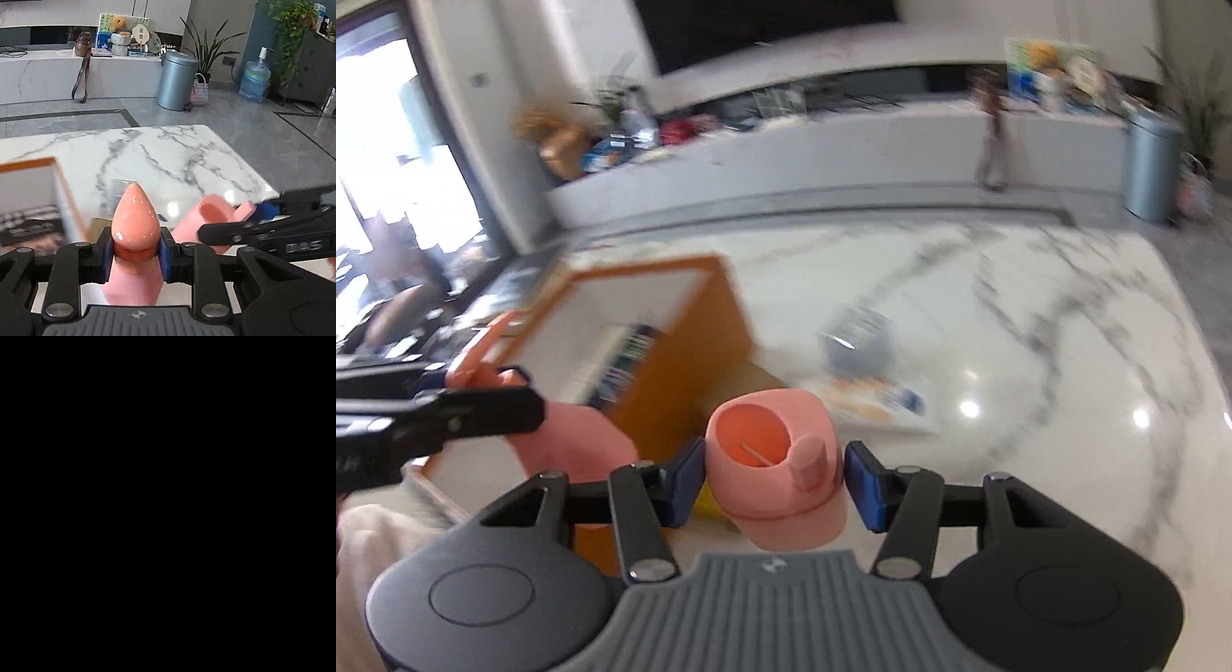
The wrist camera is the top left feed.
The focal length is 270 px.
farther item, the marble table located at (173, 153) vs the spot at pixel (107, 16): The spot at pixel (107, 16)
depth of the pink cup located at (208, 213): 259 mm
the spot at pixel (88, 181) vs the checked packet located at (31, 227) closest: The checked packet located at (31, 227)
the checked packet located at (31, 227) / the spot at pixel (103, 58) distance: 1537 mm
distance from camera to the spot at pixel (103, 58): 1617 mm
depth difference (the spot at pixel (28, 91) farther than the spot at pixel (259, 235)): 1294 mm
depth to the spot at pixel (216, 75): 2467 mm
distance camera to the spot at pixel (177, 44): 2045 mm
